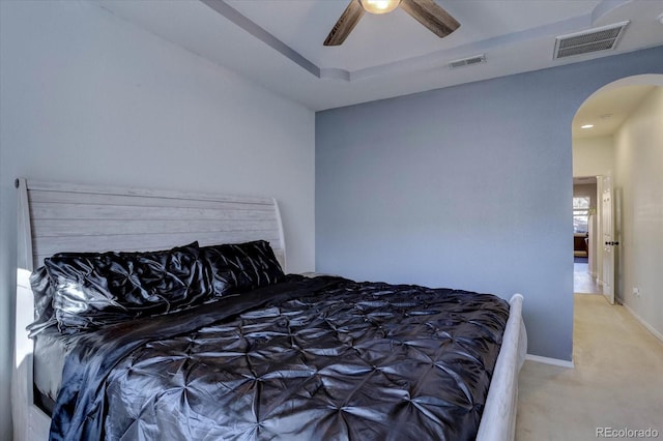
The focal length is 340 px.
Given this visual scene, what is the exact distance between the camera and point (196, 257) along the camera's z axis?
230 centimetres

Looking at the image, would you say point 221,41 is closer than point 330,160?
Yes

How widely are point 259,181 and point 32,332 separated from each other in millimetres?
2226

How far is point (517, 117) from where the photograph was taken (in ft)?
10.7

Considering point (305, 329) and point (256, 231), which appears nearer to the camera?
point (305, 329)

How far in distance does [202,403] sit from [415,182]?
3211mm

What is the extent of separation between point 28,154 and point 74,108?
15.9 inches

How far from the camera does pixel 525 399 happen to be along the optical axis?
251 centimetres

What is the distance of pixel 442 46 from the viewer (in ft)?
9.68

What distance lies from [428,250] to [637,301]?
3.18 metres

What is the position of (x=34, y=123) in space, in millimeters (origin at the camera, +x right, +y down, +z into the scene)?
(-1717, -560, 1954)

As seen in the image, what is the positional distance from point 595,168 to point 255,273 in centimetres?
637

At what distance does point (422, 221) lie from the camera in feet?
12.4

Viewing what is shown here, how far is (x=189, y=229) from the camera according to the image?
271 centimetres

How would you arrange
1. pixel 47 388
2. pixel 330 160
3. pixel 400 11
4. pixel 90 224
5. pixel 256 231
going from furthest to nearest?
pixel 330 160
pixel 256 231
pixel 400 11
pixel 90 224
pixel 47 388

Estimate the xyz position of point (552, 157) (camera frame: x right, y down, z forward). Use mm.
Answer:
(2052, -581, 3133)

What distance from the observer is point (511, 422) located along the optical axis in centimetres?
121

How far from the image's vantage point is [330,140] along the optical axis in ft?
14.3

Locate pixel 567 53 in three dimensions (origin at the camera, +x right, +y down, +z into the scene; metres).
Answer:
(1.98, -1.41, 2.84)

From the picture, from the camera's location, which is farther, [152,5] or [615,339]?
[615,339]

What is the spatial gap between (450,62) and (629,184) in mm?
3726

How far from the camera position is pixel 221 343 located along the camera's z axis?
1498 millimetres

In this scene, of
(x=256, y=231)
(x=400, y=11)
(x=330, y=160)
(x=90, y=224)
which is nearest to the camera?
(x=90, y=224)
